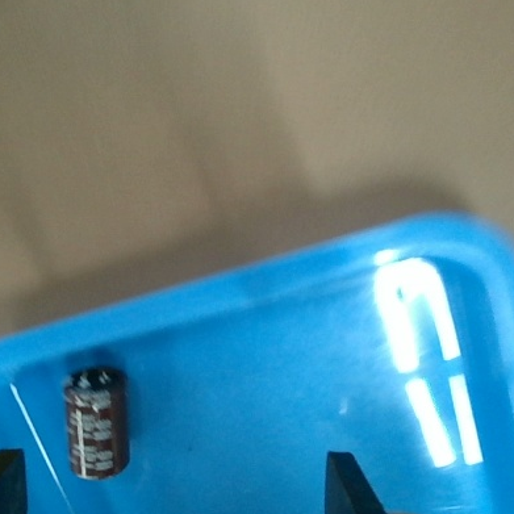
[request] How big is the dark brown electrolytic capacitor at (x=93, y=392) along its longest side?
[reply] 0.049 meters
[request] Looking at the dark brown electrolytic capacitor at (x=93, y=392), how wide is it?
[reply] 0.025 meters
